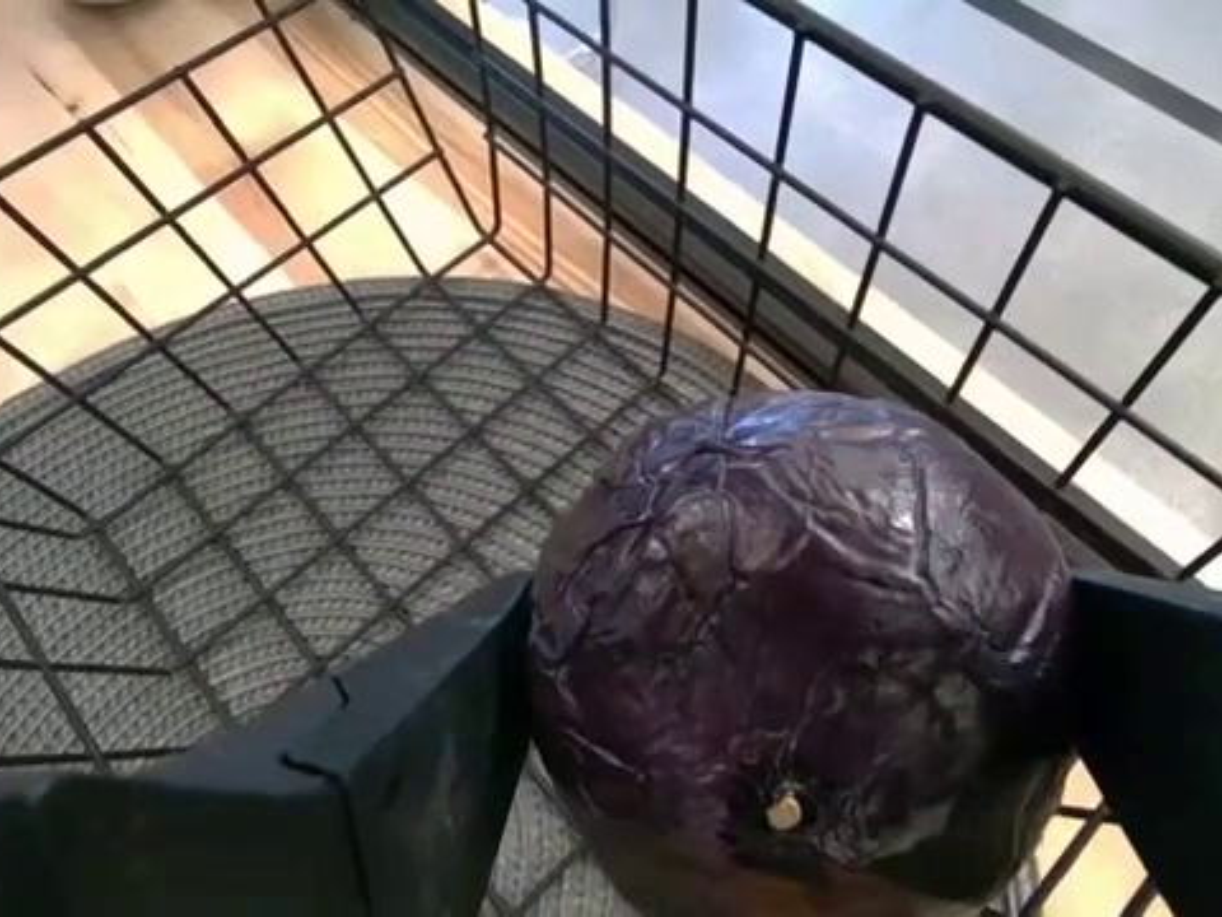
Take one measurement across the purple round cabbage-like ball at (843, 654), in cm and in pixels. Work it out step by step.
True size ≈ 5.7 cm
Edge pixels: (528, 654), (1067, 654)
Apparent size = 1067 - 528 = 539 px
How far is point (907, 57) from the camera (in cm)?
153.5
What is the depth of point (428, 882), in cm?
7.1
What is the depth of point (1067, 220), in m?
1.35
